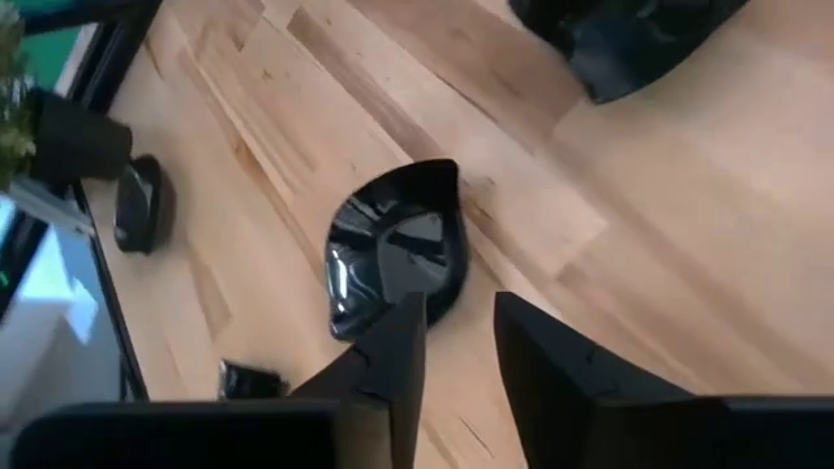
State the distance between the gripper fingertips and the scalloped plate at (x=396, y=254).
8.7 centimetres.

